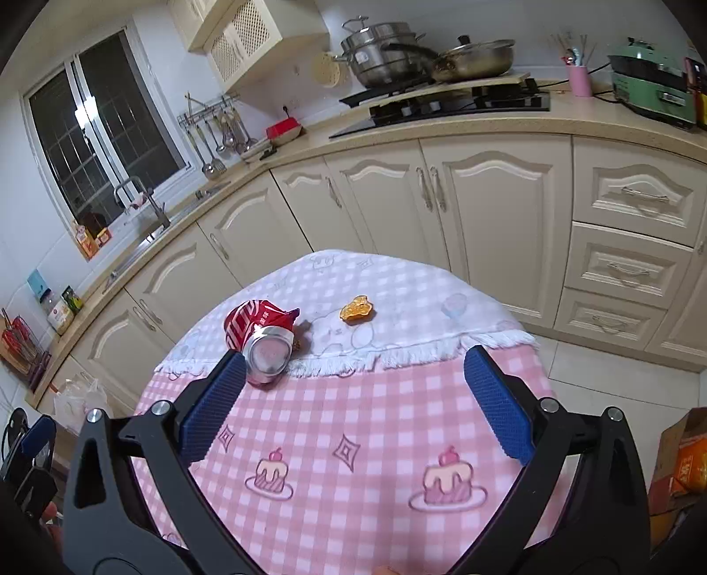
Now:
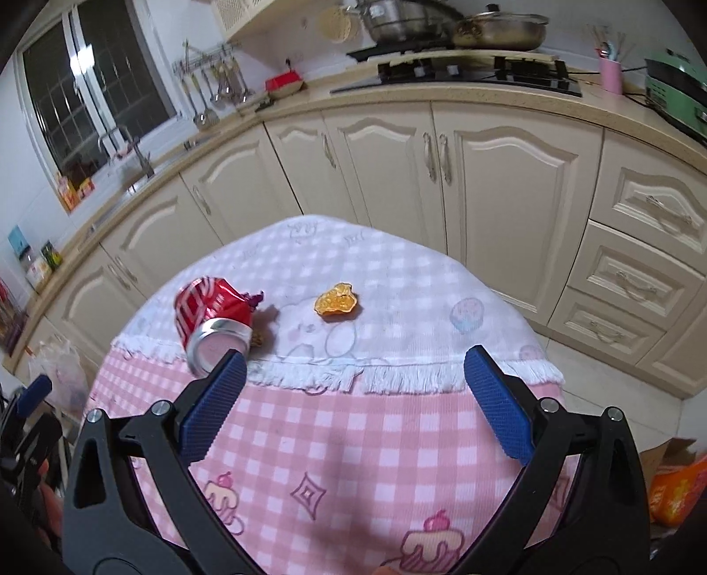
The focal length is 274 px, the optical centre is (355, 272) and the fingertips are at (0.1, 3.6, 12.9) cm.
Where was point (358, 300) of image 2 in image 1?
[372, 306]
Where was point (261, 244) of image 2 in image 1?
[289, 276]
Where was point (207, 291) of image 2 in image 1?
[254, 311]
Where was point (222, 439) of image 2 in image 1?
[272, 423]
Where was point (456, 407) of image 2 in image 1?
[451, 369]
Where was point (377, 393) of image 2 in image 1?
[393, 368]
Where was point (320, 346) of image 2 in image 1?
[347, 342]
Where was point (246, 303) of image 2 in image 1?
[288, 316]
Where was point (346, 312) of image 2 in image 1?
[364, 315]
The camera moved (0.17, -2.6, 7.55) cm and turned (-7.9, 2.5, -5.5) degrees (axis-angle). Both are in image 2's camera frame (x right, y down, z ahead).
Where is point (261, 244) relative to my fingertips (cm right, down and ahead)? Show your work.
Same point in image 1: (289, 276)
Lens distortion: too large to triangulate
Estimated depth ≈ 34.6 cm
Right of the camera ≈ -12.5 cm
Down from the camera ≈ -3.7 cm
From the fingertips = (right, down, depth) - fingertips = (-12.5, -3.7, 34.6) - (0.1, 3.6, 12.9) = (-12.6, -7.3, 21.7) cm
Is that point where the fingertips would close? no
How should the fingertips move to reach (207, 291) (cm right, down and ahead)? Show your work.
Same point in image 1: (254, 311)
Lens distortion: too large to triangulate
Estimated depth ≈ 22.9 cm
Right of the camera ≈ -13.9 cm
Down from the camera ≈ 1.8 cm
From the fingertips = (right, down, depth) - fingertips = (-13.9, 1.8, 22.9) - (0.1, 3.6, 12.9) = (-14.0, -1.8, 10.0) cm
Is that point where the fingertips would close? no
